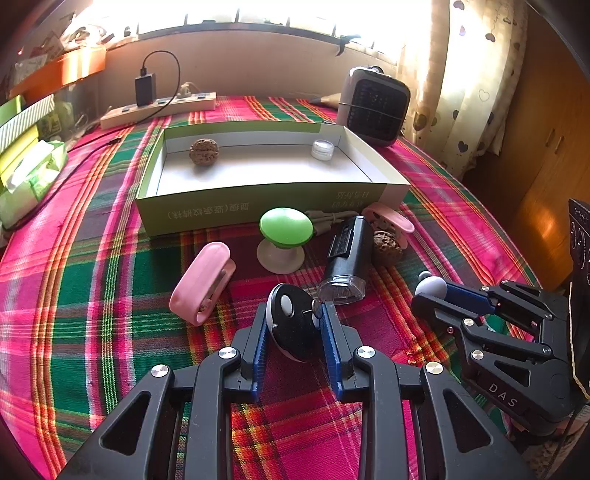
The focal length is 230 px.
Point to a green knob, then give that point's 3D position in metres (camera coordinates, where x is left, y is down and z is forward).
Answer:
[286, 227], at (0.005, -0.014, 0.137)

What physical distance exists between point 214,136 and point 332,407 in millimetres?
284

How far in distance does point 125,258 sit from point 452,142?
1050 millimetres

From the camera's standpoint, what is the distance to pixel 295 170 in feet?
0.786

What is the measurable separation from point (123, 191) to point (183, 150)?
3.61 inches

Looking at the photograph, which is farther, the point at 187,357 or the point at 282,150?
the point at 282,150

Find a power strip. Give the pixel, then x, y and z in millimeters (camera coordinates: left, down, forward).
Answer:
(158,109), at (264, -274, 316)

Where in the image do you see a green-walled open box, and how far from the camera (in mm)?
(257,206), 163 mm

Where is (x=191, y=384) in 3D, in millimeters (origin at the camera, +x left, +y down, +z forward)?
(36, 46, 64)

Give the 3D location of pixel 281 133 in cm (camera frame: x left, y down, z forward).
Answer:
(1.7, -15.1, 26.5)

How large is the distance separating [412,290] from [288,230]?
0.358 feet

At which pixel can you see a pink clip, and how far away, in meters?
(202, 281), 0.112 meters

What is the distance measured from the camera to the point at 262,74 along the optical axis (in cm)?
48.1

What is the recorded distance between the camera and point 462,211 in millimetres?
279

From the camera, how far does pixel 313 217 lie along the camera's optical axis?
6.74 inches

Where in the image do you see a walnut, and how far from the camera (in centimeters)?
[204,151], 20.1 centimeters

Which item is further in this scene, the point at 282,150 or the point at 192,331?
the point at 282,150

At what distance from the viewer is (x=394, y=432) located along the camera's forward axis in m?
0.041

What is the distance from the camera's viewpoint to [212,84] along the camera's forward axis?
45.9cm

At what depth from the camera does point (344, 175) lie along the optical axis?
0.827 ft

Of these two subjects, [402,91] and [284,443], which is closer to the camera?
[284,443]

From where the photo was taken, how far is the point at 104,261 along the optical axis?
0.127 meters

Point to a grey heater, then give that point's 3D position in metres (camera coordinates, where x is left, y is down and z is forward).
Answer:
[373, 110], at (-0.127, -0.227, 0.301)
